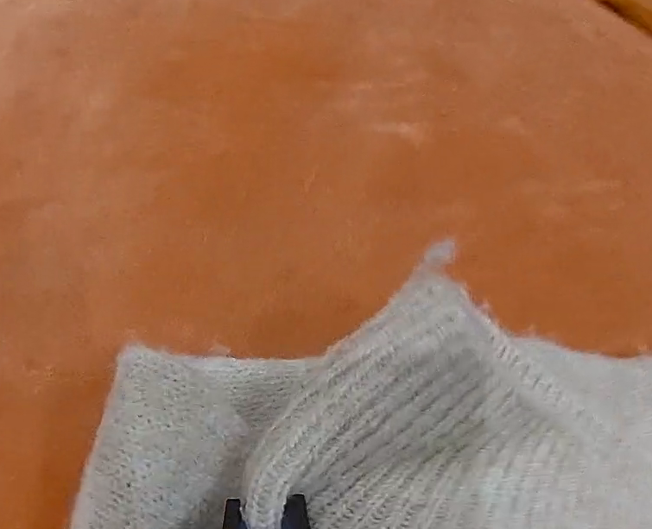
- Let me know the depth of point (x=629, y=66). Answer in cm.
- The range from the camera to point (x=629, y=66) is 49.7cm.
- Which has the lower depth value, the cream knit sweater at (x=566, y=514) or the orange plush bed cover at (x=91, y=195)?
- Of the cream knit sweater at (x=566, y=514) and the orange plush bed cover at (x=91, y=195), the shallower in depth is the cream knit sweater.
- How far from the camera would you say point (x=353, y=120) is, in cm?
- The distance between the lens and point (x=353, y=120) is 23.7cm.
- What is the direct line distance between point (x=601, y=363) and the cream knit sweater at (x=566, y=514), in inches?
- The straight-line distance between point (x=601, y=363) and the cream knit sweater at (x=566, y=514) is 2.5in.
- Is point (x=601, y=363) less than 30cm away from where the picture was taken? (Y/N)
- Y
